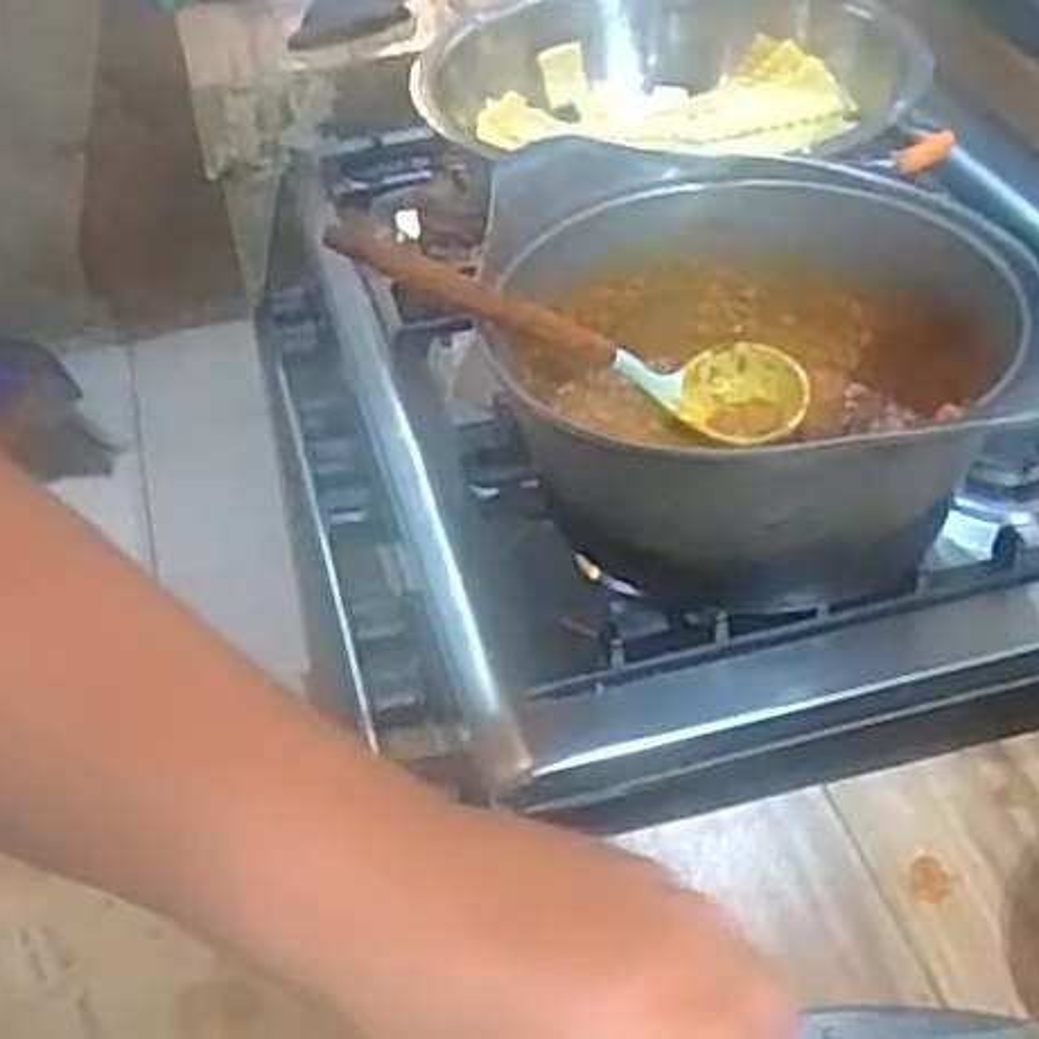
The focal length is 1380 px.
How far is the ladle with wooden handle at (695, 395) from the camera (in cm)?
78.2
